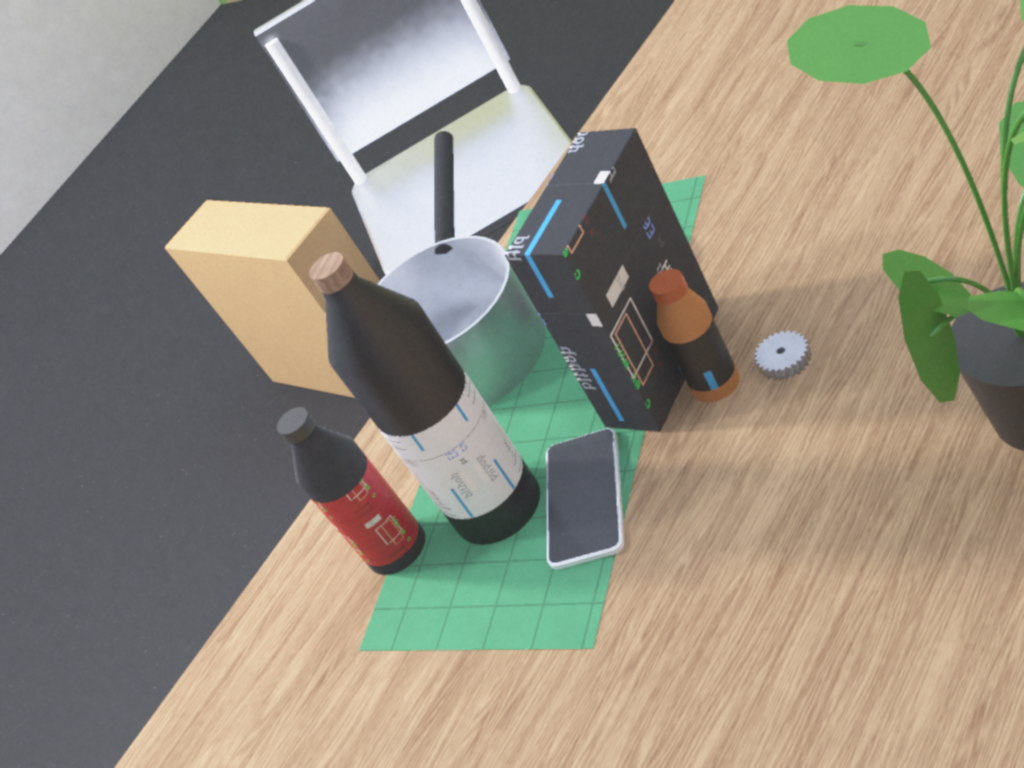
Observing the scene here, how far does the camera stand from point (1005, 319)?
33.12 inches

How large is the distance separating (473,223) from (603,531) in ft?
4.680

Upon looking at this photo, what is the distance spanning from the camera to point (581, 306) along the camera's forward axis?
1074mm

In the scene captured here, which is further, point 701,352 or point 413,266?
point 413,266

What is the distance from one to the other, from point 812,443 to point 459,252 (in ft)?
1.500

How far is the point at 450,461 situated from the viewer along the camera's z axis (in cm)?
109.3

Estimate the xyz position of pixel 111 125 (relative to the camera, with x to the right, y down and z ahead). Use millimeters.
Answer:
(-1495, -965, 4828)

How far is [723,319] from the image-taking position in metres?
1.237

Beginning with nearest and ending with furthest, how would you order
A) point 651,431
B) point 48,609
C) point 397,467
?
point 651,431
point 397,467
point 48,609

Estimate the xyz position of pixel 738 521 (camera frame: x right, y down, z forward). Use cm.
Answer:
(18.6, 11.3, 106.4)

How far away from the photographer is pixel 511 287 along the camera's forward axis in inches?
50.08

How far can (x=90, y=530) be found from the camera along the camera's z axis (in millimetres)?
3135

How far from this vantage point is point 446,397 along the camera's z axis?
41.80 inches

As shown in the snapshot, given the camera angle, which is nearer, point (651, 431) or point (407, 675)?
point (407, 675)

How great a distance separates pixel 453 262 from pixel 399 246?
3.802ft

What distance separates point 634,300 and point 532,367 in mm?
213

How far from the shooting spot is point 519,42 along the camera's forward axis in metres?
3.889
